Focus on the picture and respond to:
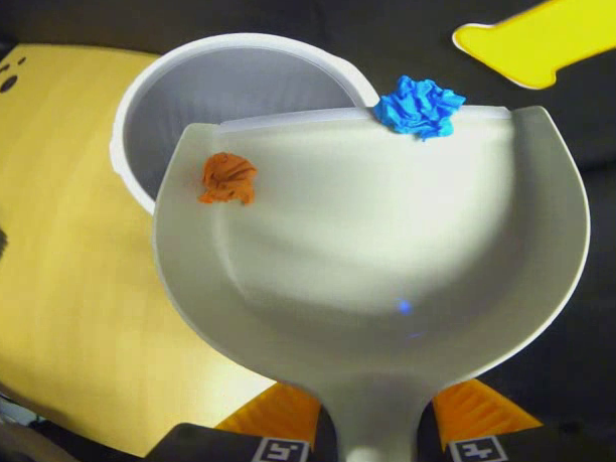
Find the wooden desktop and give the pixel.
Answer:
(51, 271)

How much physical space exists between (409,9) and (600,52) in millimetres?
239

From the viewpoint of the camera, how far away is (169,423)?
0.364 m

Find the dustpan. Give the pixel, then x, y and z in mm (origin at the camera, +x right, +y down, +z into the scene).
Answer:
(373,243), at (35, 7, 168)

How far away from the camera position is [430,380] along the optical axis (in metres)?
0.104

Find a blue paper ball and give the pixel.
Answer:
[418, 107]

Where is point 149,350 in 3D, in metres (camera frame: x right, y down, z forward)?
(-0.232, 0.188, 0.387)

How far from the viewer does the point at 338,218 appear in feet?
0.571

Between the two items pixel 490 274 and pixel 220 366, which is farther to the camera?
pixel 220 366

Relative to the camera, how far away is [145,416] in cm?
35.8

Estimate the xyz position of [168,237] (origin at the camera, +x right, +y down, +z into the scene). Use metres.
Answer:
(-0.073, 0.004, 0.155)

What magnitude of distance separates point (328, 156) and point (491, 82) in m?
0.342

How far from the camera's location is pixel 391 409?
94 mm

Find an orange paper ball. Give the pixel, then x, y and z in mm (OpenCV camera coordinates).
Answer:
(227, 177), at (-49, -35, 187)

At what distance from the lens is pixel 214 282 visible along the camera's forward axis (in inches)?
6.45

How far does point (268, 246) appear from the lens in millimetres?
179

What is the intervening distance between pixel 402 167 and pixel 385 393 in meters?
0.129

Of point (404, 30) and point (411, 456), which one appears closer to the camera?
point (411, 456)

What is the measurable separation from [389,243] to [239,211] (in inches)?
3.48

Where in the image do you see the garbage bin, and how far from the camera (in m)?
[202,87], 0.299 m

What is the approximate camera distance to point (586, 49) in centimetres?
20.3

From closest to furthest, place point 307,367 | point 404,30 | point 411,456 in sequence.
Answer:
1. point 411,456
2. point 307,367
3. point 404,30
